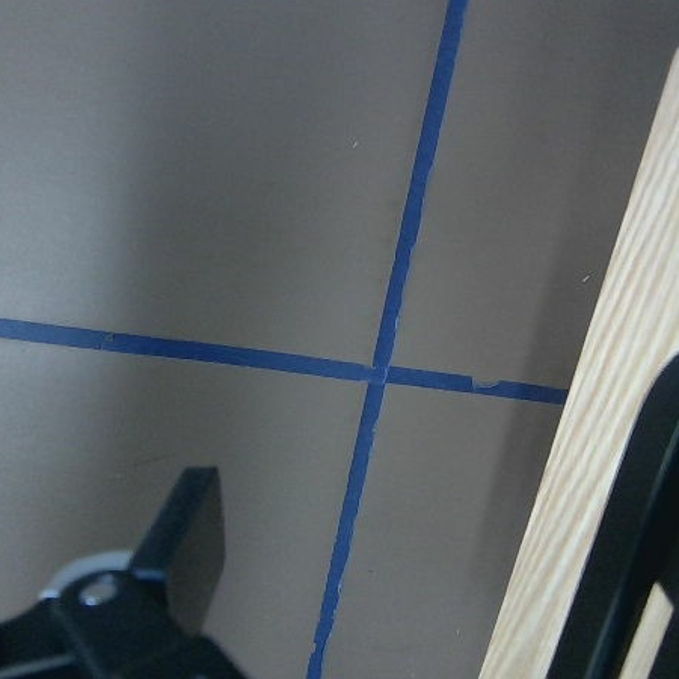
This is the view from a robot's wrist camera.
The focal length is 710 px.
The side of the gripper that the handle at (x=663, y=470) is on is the right.
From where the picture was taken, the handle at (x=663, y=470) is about 12.0 cm away.
